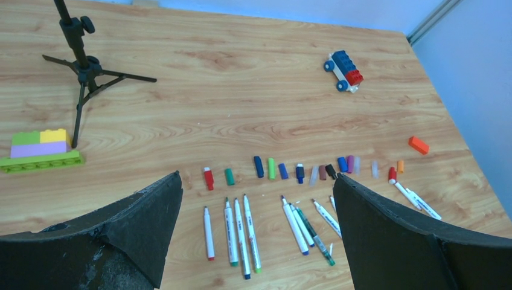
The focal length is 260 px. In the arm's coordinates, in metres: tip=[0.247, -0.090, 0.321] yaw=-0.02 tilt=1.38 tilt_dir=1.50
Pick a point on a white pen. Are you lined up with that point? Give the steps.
White pen: at (292, 222)
Going straight down, the gripper lands at: (201, 244)
Error right in the picture ≈ 0.157 m
Error up in the picture ≈ 0.045 m
Picture right, in the arm's axes = (cos(yaw), sin(yaw)) = (cos(-0.02), sin(-0.02)) = (1.000, -0.020)
Picture up, in the arm's axes = (-sin(yaw), cos(yaw)) = (0.020, 1.000)
Move = error right * picture right + error up * picture up = 0.157 * (1.000, -0.020) + 0.045 * (0.020, 1.000) = (0.158, 0.042) m
New position = tip + move = (0.247, -0.090) + (0.158, 0.042) = (0.405, -0.048) m
Length of the move = sqrt(0.158^2 + 0.042^2) = 0.163 m
Lined up (within 0.02 m)? 0.163 >= 0.02, so no
